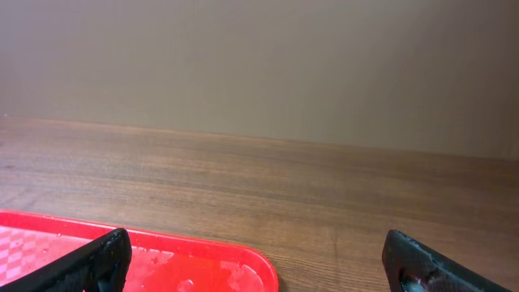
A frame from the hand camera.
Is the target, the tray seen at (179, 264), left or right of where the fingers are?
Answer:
Left
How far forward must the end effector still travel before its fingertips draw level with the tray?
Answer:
142 mm
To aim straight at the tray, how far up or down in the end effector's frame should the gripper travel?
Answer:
175 mm down
